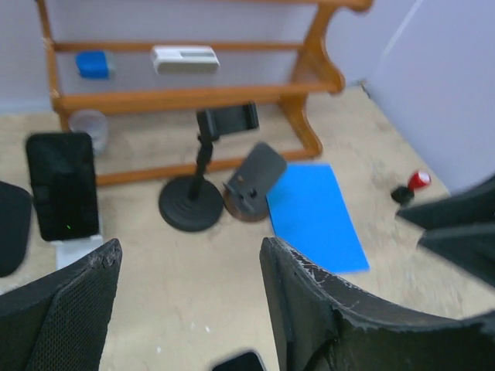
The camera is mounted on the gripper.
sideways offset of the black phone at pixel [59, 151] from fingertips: 17.5 cm to the left.
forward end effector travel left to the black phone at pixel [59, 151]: 21.3 cm.
